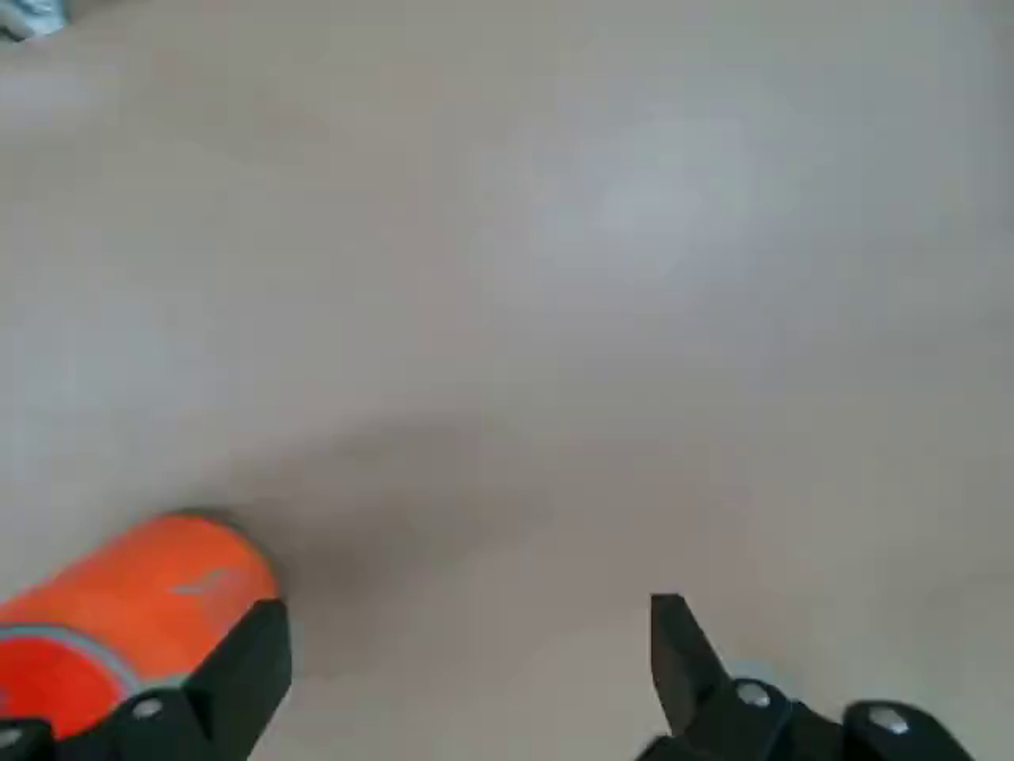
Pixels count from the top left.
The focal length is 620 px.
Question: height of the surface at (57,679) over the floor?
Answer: It's 21.0 cm up.

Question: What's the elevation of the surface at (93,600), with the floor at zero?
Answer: It's 15.8 cm up.

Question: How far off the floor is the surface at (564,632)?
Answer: It's 0.0 cm up.

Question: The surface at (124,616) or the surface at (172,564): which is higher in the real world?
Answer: The surface at (124,616) is higher.

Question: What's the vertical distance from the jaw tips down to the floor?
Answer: I'd estimate 43.6 cm.

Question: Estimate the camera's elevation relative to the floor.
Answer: It's 58.4 cm up.

